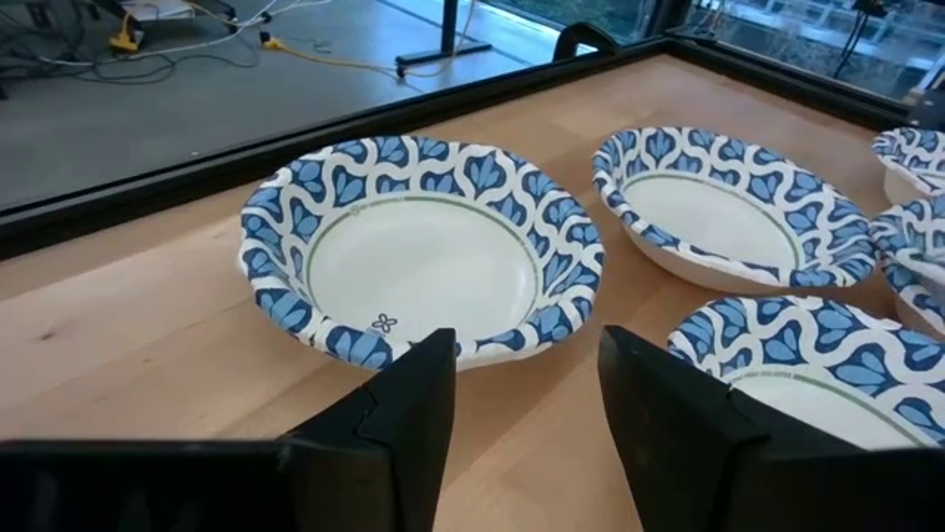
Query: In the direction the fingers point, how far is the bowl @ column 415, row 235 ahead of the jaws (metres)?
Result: The axial distance from the jaws to the bowl @ column 415, row 235 is 0.180 metres.
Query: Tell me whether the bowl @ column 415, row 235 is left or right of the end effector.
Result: To line up with the bowl @ column 415, row 235, the gripper must shift left.
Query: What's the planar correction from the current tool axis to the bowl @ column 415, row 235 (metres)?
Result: The sideways and vertical offset from the gripper's axis to the bowl @ column 415, row 235 is 0.047 metres left and 0.022 metres down.
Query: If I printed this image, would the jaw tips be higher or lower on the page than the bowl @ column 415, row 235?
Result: The jaw tips are lower in the image.
